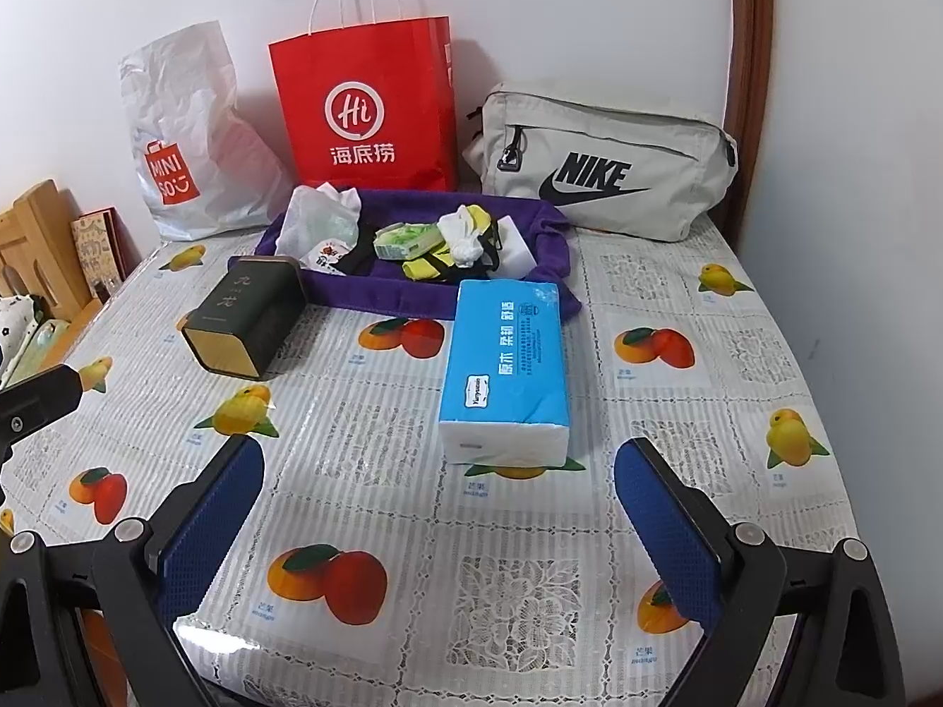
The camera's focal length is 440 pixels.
true width of the blue tissue pack = 3.3 inches.
farthest of the blue tissue pack and the white plastic bag seen at 209,176 = The white plastic bag.
